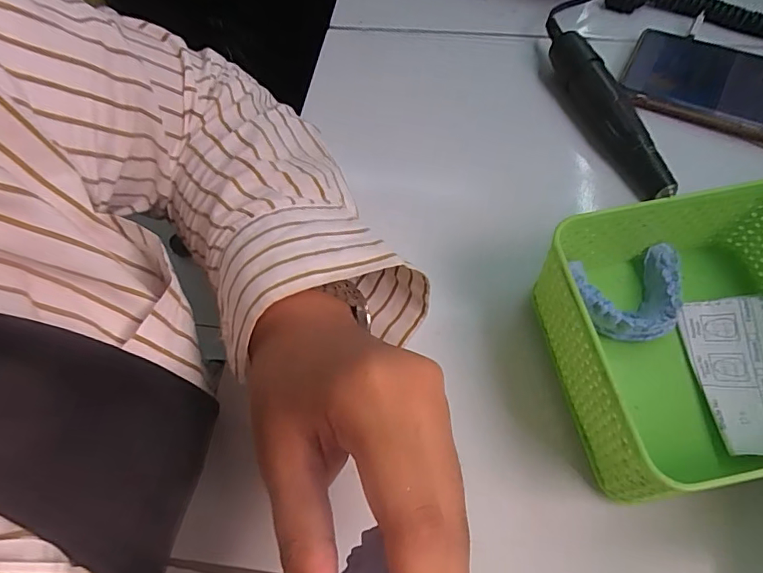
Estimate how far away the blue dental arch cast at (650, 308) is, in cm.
26.4
